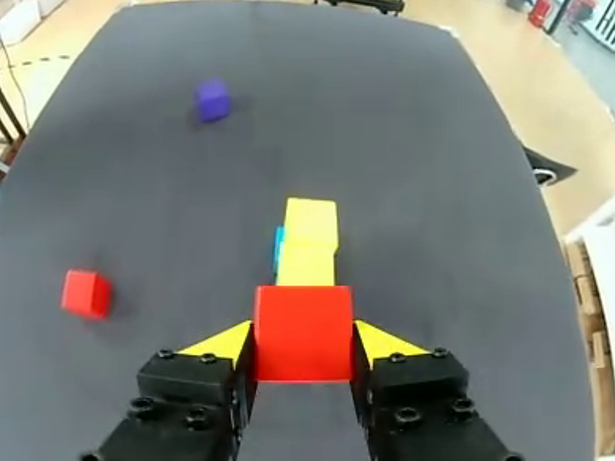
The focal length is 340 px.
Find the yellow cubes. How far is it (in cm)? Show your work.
Position in the image: (307, 242)
Opposite edges: (281, 241), (336, 243)
Apparent size = sqrt((336 - 281)^2 + (243 - 241)^2) = 55 px
True size: about 3.2 cm
Depth = focal length * true size / apparent size = 340 * 3.2 / 55 = 19.8 cm
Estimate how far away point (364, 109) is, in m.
0.40
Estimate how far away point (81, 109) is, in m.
0.34
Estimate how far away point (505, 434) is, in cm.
21.1
